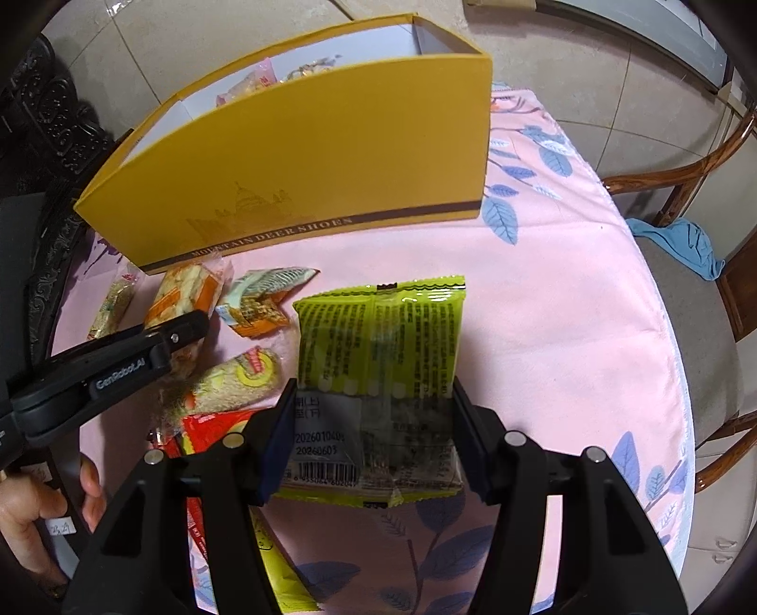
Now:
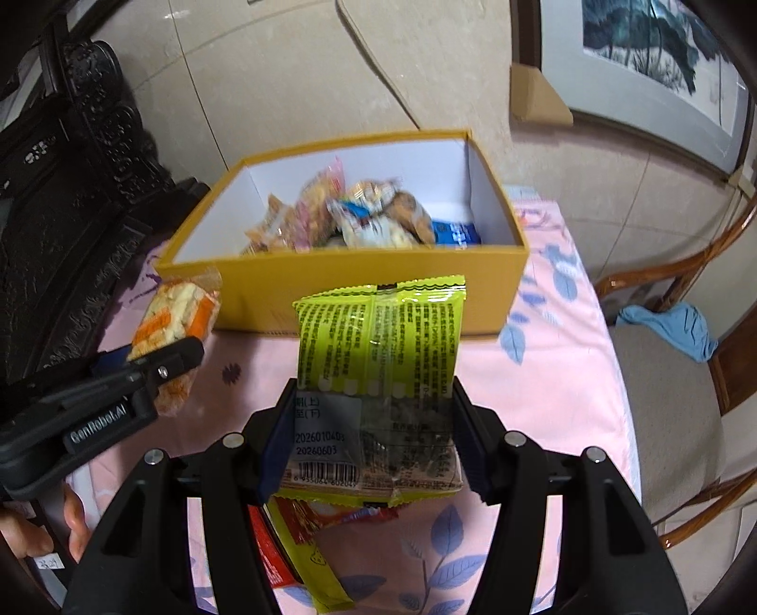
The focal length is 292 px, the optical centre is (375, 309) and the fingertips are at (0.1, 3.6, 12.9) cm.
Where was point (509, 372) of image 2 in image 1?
[500, 254]
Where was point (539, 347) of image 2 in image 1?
[536, 223]
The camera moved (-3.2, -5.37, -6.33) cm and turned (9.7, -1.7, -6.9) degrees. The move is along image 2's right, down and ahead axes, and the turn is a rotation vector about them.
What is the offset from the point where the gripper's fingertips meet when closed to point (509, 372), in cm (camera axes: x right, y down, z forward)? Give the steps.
Match in image 1: (500, 254)
Lens distortion: too large to triangulate
Depth by eye ≈ 24.3 cm
Right of the camera ≈ 12.3 cm
Down from the camera ≈ 5.8 cm
Offset = (right, down, depth) - fingertips = (12.3, 5.8, 24.3) - (0.1, 3.6, 12.9) = (12.2, 2.2, 11.4) cm
Would closing now pinch that exact spot? no
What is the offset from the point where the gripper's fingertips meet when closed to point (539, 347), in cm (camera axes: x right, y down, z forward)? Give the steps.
Match in image 1: (536, 223)
Lens distortion: too large to triangulate
Depth by eye ≈ 24.9 cm
Right of the camera ≈ 15.9 cm
Down from the camera ≈ 3.7 cm
Offset = (right, down, depth) - fingertips = (15.9, 3.7, 24.9) - (0.1, 3.6, 12.9) = (15.8, 0.1, 12.0) cm
Would closing now pinch that exact spot? no
